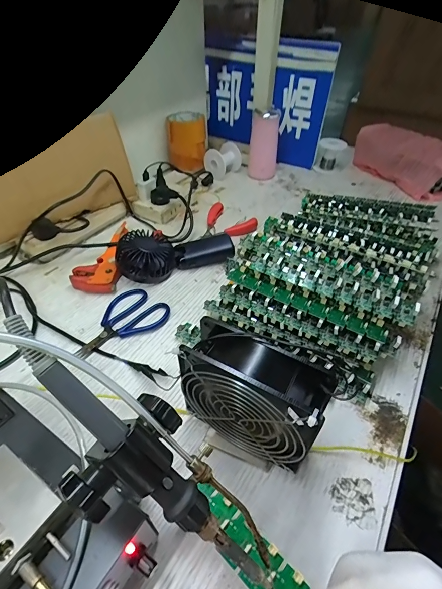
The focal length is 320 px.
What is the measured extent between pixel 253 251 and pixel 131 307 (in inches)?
7.39

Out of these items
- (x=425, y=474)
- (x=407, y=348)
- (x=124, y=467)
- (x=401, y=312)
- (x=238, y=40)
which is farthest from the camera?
(x=425, y=474)

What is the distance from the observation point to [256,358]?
242 millimetres

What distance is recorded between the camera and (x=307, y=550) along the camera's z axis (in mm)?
260

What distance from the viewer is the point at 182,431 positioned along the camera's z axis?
0.331 m

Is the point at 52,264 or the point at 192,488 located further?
the point at 52,264

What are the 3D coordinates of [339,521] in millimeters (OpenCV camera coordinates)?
(102, 195, 276)

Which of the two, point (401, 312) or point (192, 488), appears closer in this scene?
point (192, 488)

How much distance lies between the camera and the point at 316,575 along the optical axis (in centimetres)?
24.8

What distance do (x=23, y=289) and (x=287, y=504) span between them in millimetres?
438

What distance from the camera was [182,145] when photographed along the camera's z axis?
27.32 inches

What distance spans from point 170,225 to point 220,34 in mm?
445

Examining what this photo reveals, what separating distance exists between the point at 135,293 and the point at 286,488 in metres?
0.303

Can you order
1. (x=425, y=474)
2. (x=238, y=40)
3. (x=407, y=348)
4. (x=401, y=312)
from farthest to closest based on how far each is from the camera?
(x=425, y=474)
(x=238, y=40)
(x=407, y=348)
(x=401, y=312)

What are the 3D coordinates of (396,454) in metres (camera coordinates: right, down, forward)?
(0.171, 0.156, 0.313)

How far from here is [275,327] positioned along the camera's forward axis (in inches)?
15.39

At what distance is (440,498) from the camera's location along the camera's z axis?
76.2cm

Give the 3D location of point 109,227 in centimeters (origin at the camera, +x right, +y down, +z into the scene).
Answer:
(-20.4, -12.3, 58.7)

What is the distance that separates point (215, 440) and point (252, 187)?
0.550 meters

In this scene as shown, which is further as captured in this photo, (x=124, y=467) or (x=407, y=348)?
(x=407, y=348)

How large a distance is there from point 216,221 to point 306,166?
310 mm

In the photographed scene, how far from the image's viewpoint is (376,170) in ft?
2.365

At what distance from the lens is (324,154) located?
73.1 cm
